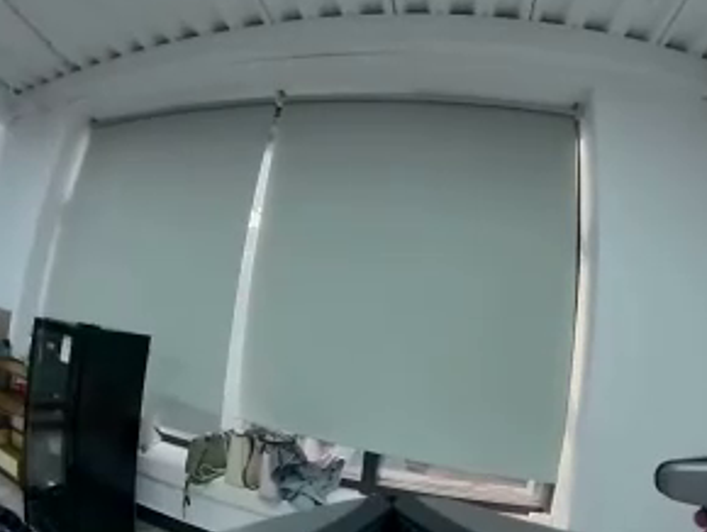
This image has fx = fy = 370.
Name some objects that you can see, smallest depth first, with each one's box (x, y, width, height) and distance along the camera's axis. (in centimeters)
white roller blind: [241, 102, 337, 379], 182.8 cm
white roller blind: [44, 105, 229, 325], 214.6 cm

